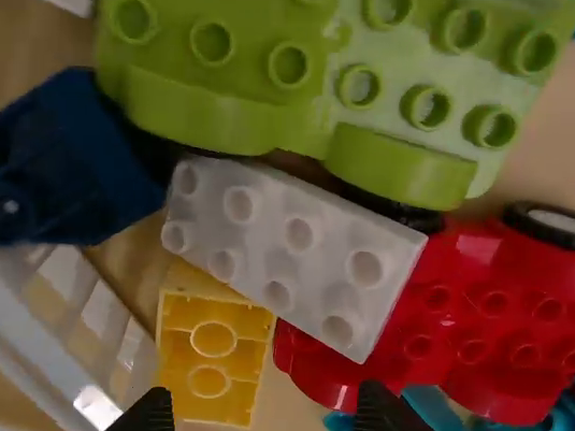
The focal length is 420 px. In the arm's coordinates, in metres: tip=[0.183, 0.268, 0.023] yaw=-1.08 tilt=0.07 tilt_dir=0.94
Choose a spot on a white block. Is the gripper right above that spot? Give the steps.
White block: at (286, 245)
Where the gripper would land: (267, 339)
Offset right in the picture: about 0.004 m
Offset up in the picture: about 0.032 m
Picture right, in the arm's axes = (cos(yaw), sin(yaw)) = (cos(-1.08), sin(-1.08)) = (0.471, -0.882)
Picture up, in the arm's axes = (-sin(yaw), cos(yaw)) = (0.882, 0.471)
Move = offset right * picture right + offset up * picture up = 0.004 * (0.471, -0.882) + 0.032 * (0.882, 0.471) = (0.030, 0.012) m
New position = tip + move = (0.183, 0.268) + (0.030, 0.012) = (0.213, 0.280) m
Distance to move = sqrt(0.030^2 + 0.012^2) = 0.032 m
Lined up (within 0.02 m)? 0.032 >= 0.02, so no
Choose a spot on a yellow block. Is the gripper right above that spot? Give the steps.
Yellow block: at (212, 359)
Where the gripper would land: (267, 339)
Offset right in the picture: about -0.017 m
Offset up in the picture: about -0.008 m
Picture right, in the arm's axes = (cos(yaw), sin(yaw)) = (cos(-1.08), sin(-1.08)) = (0.471, -0.882)
Picture up, in the arm's axes = (-sin(yaw), cos(yaw)) = (0.882, 0.471)
Move = offset right * picture right + offset up * picture up = -0.017 * (0.471, -0.882) + (-0.008) * (0.882, 0.471) = (-0.015, 0.011) m
New position = tip + move = (0.183, 0.268) + (-0.015, 0.011) = (0.168, 0.279) m
Distance to move = sqrt((-0.015)^2 + 0.011^2) = 0.019 m
Lined up (within 0.02 m)? 0.019 < 0.02, so yes
